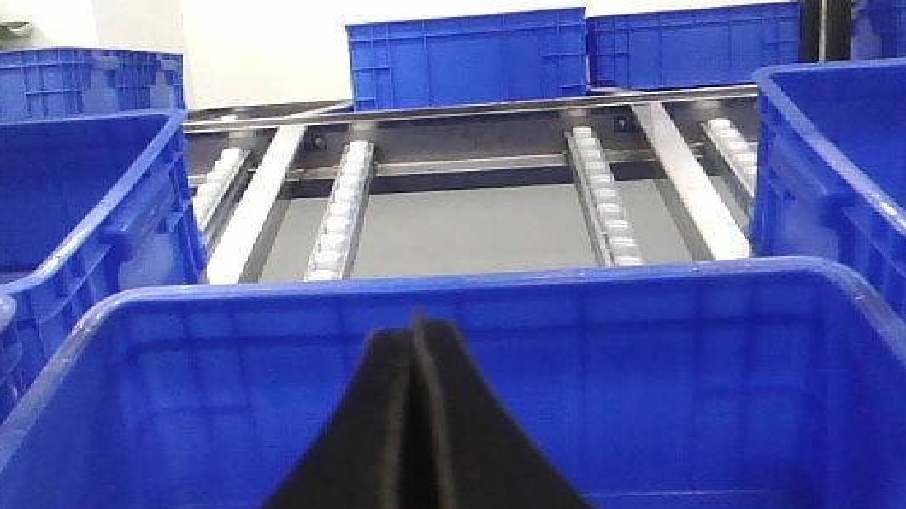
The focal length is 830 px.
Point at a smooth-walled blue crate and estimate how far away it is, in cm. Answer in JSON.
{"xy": [506, 57], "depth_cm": 140.2}
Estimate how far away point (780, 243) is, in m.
0.692
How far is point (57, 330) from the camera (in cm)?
54.1
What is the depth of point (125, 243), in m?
0.621
